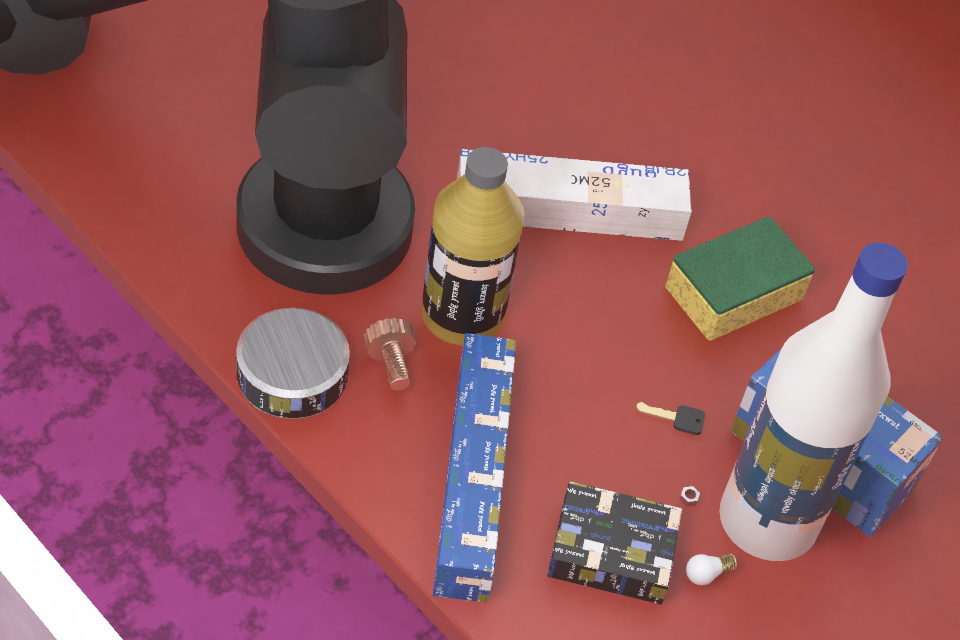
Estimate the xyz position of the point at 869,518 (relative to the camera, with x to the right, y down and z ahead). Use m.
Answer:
(0.289, 0.147, 1.319)

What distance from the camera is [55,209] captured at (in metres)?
1.45

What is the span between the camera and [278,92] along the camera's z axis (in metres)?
1.26

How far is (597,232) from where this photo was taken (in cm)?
148.7

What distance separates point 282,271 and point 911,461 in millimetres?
502

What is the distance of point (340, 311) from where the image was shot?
1409 mm

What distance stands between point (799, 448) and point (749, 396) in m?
0.14

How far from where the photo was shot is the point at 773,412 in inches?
47.33

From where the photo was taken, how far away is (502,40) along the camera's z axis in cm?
162.0

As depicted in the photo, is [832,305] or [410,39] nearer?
[832,305]

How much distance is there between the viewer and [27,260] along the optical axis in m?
2.31

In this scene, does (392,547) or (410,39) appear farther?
(410,39)

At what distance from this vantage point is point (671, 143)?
5.128ft

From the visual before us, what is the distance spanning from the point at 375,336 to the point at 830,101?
521 millimetres

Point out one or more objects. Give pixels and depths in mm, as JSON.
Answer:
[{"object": "bulb", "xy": [709, 567], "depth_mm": 1276}, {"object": "bottle", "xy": [814, 417], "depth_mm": 1171}]

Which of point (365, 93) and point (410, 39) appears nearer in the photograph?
point (365, 93)

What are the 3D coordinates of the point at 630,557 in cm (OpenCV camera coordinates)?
(10.7, 16.9, 126.7)

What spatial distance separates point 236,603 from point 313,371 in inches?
30.82
